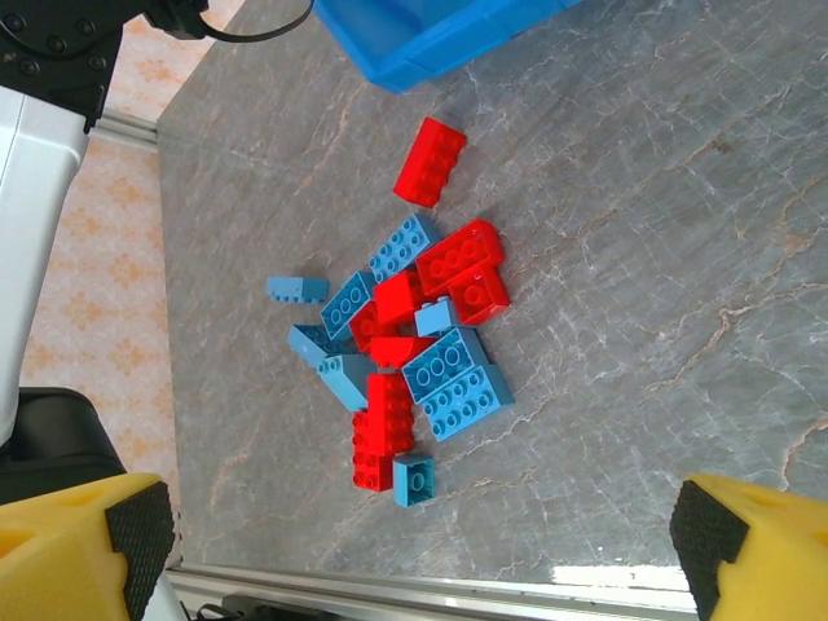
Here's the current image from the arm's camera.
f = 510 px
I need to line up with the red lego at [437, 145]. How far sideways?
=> right 13 mm
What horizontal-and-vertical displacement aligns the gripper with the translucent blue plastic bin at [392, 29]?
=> left 22 mm / up 96 mm
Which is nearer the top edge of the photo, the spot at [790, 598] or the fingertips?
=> the fingertips
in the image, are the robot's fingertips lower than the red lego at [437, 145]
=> yes
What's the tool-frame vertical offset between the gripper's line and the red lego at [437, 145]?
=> up 15 mm
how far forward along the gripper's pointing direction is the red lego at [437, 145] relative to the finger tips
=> approximately 328 mm
